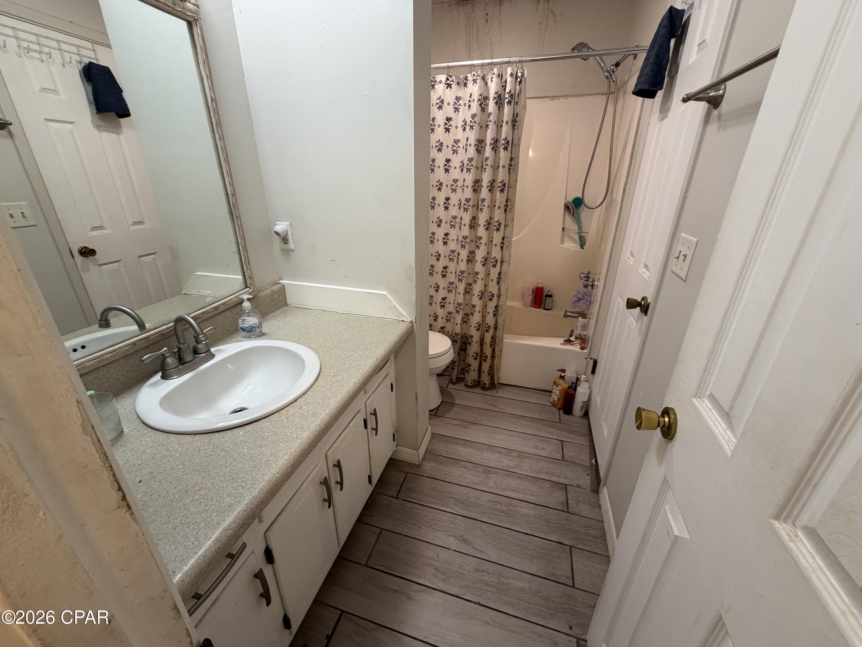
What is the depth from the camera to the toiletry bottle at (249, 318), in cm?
130.1
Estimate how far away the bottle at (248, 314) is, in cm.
130.1
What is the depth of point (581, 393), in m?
2.031
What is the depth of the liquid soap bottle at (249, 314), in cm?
130.1
